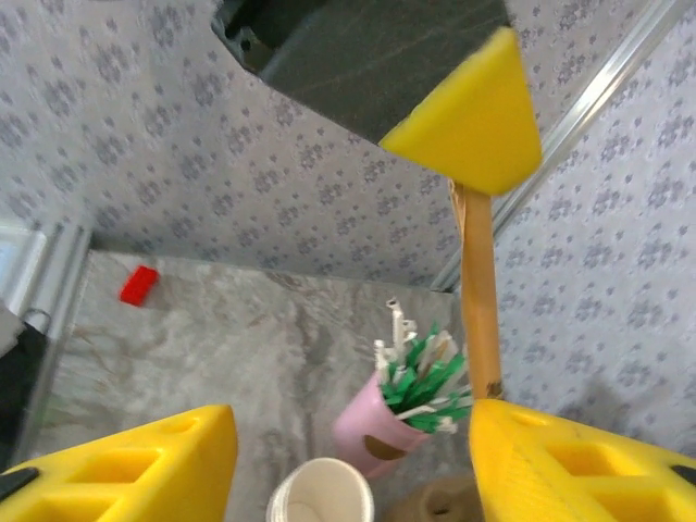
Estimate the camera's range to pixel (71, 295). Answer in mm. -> 610 millimeters
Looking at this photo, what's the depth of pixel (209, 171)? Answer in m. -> 0.669 meters
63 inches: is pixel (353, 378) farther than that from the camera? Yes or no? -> no
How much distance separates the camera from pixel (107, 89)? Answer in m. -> 0.549 meters
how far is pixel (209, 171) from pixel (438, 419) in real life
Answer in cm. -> 49.4 centimeters
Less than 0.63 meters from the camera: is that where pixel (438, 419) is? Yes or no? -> yes
